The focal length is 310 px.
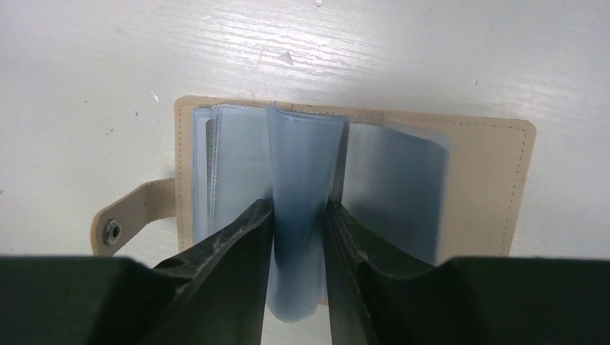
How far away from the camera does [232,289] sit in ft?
0.234

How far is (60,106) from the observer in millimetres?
163

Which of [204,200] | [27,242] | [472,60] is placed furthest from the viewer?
[27,242]

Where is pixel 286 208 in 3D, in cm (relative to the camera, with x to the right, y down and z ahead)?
(-0.7, 1.7, 13.7)

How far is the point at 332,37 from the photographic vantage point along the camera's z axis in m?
0.142

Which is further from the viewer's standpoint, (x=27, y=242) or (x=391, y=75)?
(x=27, y=242)

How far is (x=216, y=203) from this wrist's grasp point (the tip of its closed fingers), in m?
0.043

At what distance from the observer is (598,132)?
138 mm

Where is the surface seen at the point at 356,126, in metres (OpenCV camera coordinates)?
(0.025, -0.021, 0.142)

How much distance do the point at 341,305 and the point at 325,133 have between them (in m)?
0.068

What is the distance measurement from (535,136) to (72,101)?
230mm

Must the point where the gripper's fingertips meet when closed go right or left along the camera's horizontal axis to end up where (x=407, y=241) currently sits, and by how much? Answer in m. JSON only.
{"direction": "right", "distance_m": 0.055}

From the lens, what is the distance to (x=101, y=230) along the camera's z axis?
0.385ft

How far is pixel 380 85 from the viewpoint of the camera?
144 mm

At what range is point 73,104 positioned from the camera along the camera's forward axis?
162 mm

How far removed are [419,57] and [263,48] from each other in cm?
7.2

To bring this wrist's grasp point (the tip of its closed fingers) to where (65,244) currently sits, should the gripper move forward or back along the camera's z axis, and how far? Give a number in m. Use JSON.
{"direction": "forward", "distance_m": 0.032}

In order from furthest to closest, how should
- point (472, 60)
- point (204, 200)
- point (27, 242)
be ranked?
point (27, 242)
point (204, 200)
point (472, 60)

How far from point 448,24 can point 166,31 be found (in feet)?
0.429

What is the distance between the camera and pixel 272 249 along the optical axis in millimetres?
145

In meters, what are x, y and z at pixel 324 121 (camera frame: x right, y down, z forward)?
(0.009, -0.021, 0.130)

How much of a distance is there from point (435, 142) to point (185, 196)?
0.130 m

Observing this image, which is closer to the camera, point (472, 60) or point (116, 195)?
point (472, 60)

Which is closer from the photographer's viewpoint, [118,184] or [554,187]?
[554,187]

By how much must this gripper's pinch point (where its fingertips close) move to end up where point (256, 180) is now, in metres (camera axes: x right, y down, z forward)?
(-0.020, -0.014, 0.000)

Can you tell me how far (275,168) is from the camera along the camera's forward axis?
135 millimetres

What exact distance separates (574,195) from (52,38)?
0.267m
